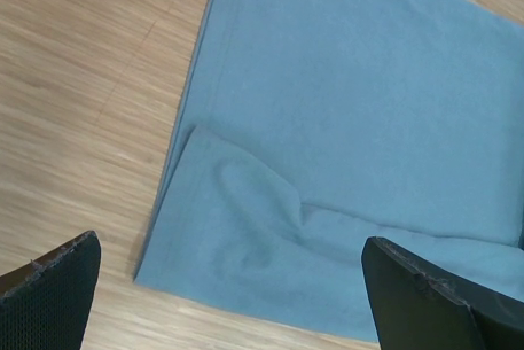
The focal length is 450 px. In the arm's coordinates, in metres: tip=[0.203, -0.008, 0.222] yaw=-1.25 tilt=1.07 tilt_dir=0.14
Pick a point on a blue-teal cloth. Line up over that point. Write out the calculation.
Blue-teal cloth: pixel (360, 105)
Spot straight below the gripper: (150, 254)
Offset right in the image ≈ 0.193 m
Offset up in the image ≈ 0.141 m
Image right, in the arm's axes = (cos(yaw), sin(yaw)) = (cos(-1.25), sin(-1.25)) = (0.315, -0.949)
Image up, in the arm's axes = (-sin(yaw), cos(yaw)) = (0.949, 0.315)
Move = offset right * image right + offset up * image up = 0.193 * (0.315, -0.949) + 0.141 * (0.949, 0.315) = (0.195, -0.139) m
New position = tip + move = (0.203, -0.008) + (0.195, -0.139) = (0.398, -0.147) m
Length of the move = sqrt(0.195^2 + (-0.139)^2) = 0.239 m
Already lined up (within 0.02 m)? 0.239 >= 0.02, so no
